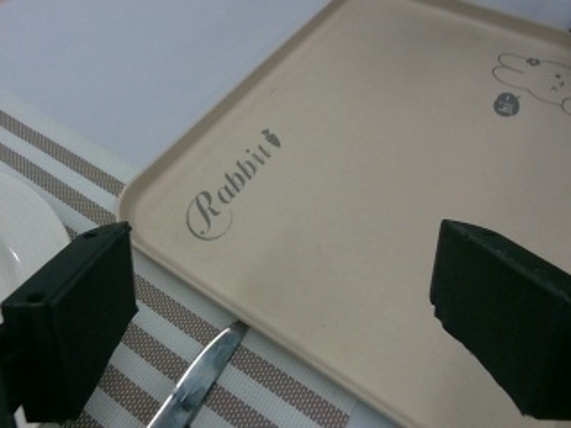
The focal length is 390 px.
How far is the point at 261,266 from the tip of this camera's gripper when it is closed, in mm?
113

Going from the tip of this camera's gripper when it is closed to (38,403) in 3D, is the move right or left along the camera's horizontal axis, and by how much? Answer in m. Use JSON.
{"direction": "left", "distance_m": 0.040}

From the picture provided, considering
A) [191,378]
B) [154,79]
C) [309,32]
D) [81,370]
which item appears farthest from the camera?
[309,32]

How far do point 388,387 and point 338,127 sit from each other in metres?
0.18

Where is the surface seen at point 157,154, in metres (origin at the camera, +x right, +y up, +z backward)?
(-0.093, 0.043, -0.275)

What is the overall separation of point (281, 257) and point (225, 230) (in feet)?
0.12

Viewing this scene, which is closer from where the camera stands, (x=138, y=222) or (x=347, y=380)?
(x=347, y=380)

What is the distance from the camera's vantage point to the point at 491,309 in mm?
84

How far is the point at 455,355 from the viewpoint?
0.21m

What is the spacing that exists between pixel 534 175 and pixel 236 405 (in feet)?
0.81

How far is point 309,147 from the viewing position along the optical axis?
28.2 cm

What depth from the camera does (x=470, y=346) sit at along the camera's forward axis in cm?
9.1

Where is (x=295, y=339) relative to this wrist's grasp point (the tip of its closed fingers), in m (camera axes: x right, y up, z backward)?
(0.005, -0.058, -0.089)

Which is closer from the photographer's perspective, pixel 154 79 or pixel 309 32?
pixel 154 79

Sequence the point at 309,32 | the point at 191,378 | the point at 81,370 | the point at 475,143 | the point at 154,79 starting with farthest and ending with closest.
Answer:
the point at 309,32
the point at 154,79
the point at 475,143
the point at 191,378
the point at 81,370

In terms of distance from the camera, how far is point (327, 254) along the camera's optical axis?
23.2cm

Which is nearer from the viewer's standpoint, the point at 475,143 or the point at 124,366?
the point at 124,366

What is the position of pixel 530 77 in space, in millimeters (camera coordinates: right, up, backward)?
(209, 117, -348)

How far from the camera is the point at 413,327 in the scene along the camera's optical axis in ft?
0.70

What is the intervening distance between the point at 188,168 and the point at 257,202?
0.06 meters

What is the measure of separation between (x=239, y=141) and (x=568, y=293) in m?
0.23

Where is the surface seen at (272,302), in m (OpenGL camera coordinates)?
(-0.008, -0.048, -0.212)

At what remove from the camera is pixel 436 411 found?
0.629 feet

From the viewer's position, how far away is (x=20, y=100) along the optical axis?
11.72 inches

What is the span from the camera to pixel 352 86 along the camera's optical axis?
0.33 meters

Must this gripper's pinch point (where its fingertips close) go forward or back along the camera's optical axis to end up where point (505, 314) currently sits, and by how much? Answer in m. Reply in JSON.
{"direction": "back", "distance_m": 0.034}
